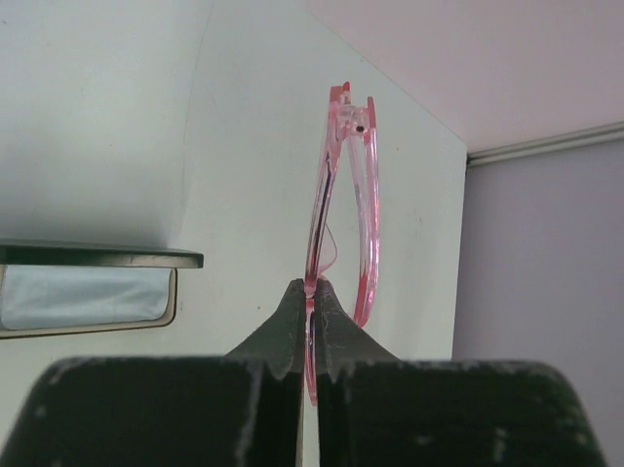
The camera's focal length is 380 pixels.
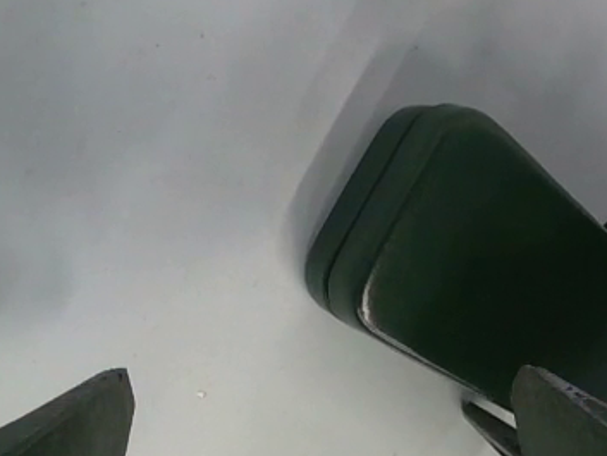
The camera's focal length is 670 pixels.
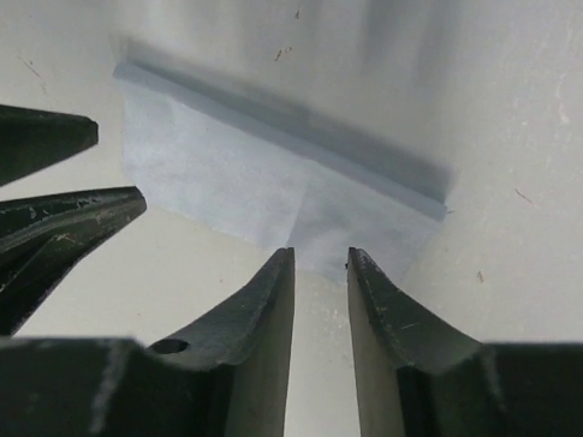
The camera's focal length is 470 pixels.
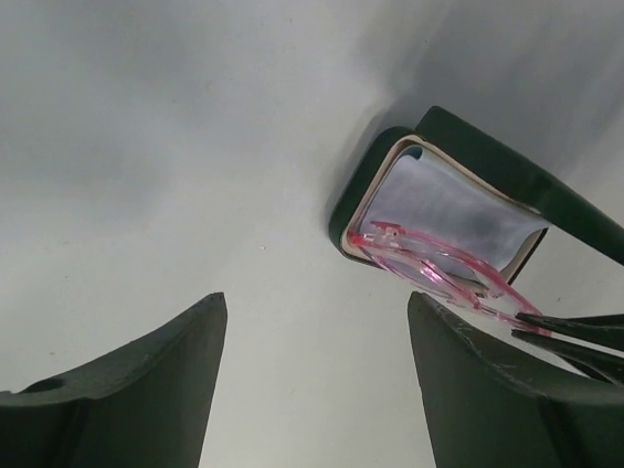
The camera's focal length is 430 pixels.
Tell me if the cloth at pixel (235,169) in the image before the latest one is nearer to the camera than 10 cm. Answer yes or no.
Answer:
no
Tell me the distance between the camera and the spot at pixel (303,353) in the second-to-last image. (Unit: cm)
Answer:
25.5 cm
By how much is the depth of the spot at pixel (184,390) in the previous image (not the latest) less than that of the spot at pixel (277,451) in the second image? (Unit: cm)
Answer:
16.7 cm
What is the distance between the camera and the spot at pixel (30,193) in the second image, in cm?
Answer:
16.0 cm
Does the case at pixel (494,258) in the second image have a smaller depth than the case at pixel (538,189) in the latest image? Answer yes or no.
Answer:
no
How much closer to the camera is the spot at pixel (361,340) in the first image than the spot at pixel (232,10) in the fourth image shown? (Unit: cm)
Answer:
6.3 cm
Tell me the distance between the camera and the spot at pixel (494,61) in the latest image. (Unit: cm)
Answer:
21.6 cm
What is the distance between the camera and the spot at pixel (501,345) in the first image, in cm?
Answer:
83.1 cm
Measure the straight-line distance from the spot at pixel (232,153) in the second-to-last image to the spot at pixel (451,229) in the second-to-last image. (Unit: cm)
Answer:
9.5 cm
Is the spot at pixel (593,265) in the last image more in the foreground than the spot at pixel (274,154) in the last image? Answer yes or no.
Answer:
no
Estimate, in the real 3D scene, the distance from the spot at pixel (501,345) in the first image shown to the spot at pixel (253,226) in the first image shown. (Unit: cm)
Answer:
64.3 cm
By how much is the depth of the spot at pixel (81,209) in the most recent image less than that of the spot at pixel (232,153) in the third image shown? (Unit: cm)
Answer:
4.0 cm
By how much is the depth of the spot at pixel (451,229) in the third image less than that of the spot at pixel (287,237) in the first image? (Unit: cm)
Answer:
35.2 cm
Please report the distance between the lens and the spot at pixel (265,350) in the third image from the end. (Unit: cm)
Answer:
20.1 cm
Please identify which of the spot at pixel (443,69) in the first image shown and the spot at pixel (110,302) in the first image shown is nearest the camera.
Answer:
the spot at pixel (110,302) in the first image shown
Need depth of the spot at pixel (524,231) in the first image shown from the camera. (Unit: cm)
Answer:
85.7 cm
